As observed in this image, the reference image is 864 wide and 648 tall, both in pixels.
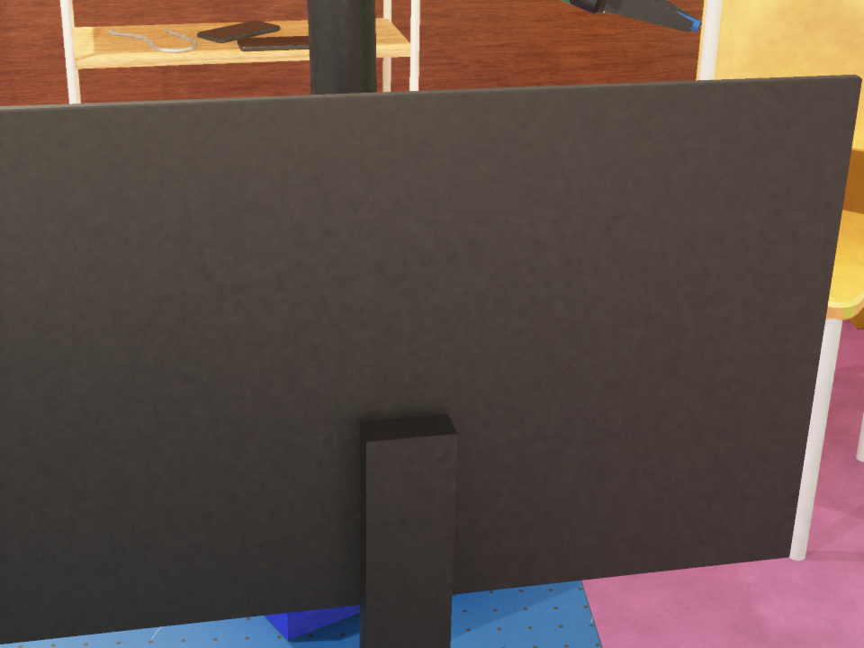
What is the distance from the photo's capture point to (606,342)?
2.852ft

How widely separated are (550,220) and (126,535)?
1.043 feet

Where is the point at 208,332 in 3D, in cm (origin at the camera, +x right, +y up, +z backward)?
(-12.8, -0.5, -81.0)

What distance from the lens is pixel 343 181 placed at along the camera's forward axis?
2.590 ft

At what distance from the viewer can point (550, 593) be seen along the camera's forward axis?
1172 millimetres

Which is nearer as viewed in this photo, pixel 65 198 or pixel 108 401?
pixel 65 198

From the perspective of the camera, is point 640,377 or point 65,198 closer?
point 65,198

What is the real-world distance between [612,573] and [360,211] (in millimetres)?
317

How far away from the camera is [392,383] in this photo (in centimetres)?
85.0

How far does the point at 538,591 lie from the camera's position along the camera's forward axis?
117.4 cm

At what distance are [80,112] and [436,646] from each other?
404 millimetres

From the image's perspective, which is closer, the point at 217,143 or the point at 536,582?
the point at 217,143

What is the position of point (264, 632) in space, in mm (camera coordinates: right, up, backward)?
(-133, -244, -1117)

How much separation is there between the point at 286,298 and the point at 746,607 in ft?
5.111

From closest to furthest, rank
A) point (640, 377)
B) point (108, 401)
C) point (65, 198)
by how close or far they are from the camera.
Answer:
point (65, 198) → point (108, 401) → point (640, 377)

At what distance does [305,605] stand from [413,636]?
7.2 centimetres

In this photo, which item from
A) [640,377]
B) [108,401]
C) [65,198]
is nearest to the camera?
[65,198]

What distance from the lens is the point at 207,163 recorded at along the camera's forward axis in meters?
0.769

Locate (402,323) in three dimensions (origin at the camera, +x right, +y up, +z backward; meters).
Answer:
(-0.017, 0.000, -0.834)

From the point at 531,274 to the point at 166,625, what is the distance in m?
0.318

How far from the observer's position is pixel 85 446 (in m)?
0.824

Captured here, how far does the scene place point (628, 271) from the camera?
852 millimetres

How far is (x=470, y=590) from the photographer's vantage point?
927 mm
